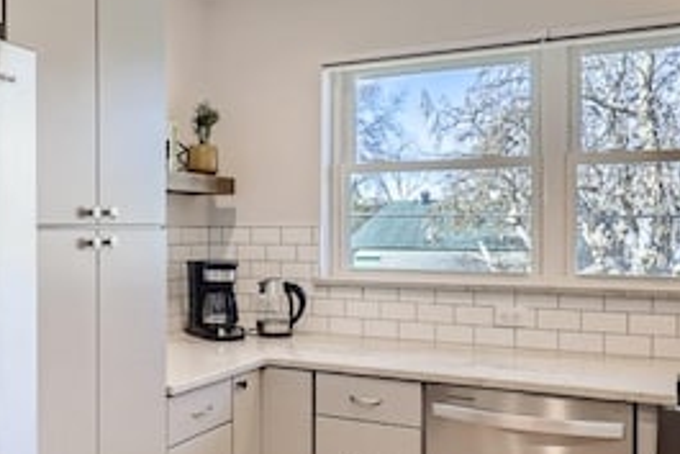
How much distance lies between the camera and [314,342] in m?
3.17

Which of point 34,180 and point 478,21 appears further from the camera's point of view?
point 478,21

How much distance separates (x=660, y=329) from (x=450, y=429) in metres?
0.92

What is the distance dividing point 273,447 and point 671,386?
129cm

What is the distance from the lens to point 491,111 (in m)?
3.25

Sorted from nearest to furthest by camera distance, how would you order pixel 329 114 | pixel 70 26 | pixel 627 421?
pixel 70 26, pixel 627 421, pixel 329 114

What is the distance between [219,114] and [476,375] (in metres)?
1.78

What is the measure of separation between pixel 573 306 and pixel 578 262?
17 centimetres

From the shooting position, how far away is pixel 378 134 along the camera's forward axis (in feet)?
11.3

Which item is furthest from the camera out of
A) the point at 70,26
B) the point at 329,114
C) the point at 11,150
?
the point at 329,114

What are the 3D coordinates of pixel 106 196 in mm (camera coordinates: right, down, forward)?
(-616, -81, 1995)

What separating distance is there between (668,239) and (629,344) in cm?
41

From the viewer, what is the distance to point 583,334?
3.03 meters

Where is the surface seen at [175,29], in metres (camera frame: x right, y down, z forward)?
(-0.73, -0.87, 3.38)

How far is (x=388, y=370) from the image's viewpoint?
8.48ft

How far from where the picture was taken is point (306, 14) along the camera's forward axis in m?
3.44

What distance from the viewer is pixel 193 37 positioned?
139 inches

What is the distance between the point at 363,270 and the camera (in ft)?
11.3

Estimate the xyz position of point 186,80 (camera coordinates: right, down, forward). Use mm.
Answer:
(-703, -660, 3465)

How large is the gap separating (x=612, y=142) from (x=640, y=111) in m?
0.15

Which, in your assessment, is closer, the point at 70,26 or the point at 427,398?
the point at 70,26

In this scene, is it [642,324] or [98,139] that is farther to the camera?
[642,324]

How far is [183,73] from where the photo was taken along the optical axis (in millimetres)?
3442
